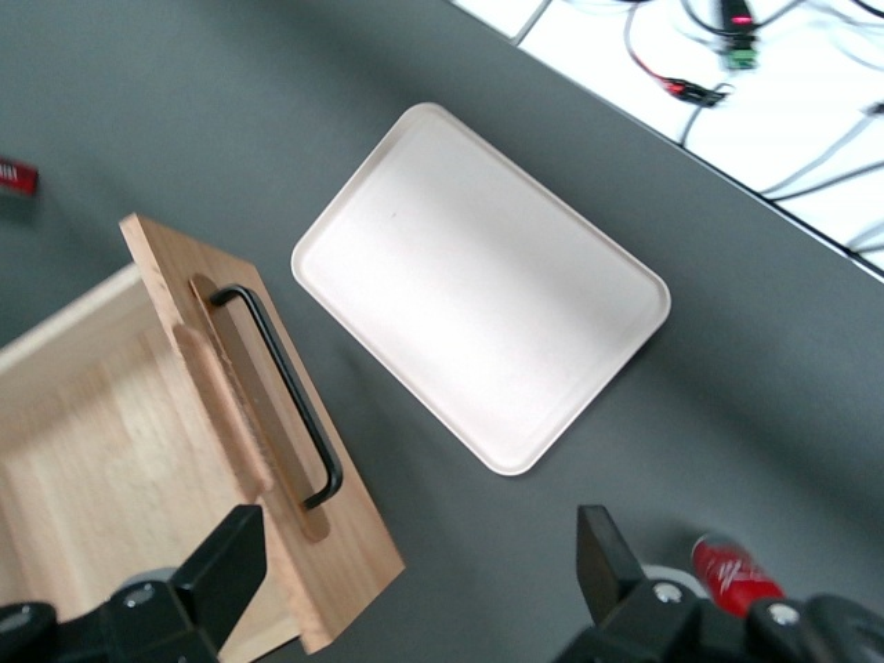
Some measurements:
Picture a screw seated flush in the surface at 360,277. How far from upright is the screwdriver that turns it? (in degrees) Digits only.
0
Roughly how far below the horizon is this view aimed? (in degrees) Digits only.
75
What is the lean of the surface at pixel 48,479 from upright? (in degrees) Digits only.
89
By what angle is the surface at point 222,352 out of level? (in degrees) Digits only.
71
